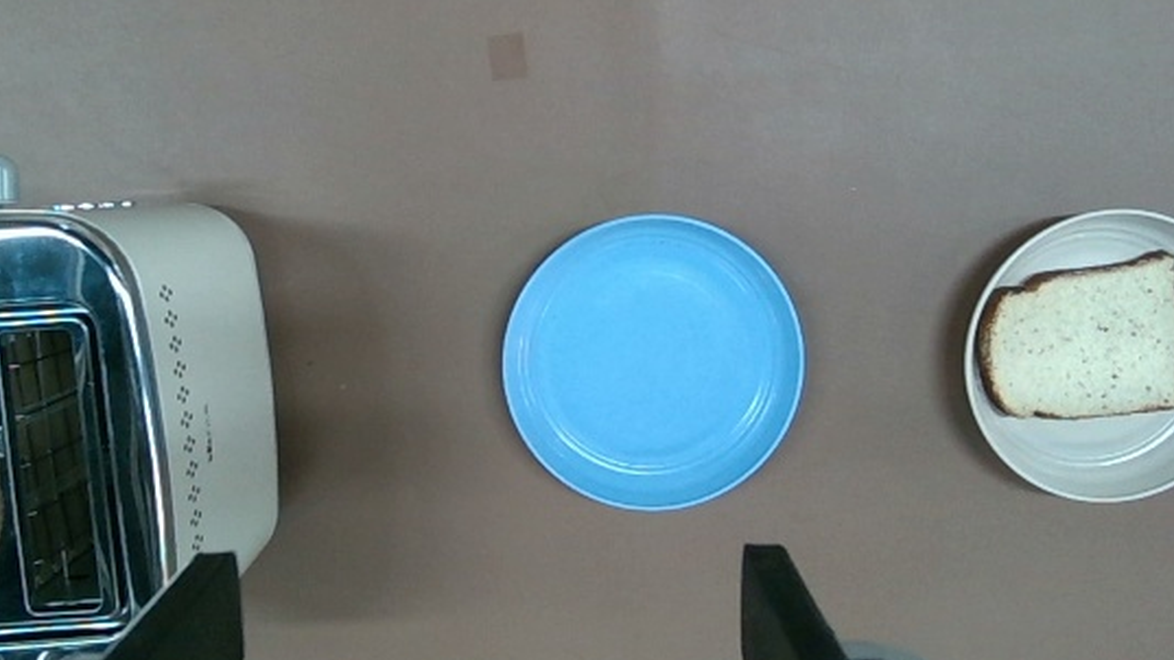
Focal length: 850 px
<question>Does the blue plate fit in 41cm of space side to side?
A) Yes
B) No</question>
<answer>A)</answer>
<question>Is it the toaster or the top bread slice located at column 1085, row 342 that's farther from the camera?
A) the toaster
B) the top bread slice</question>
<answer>B)</answer>
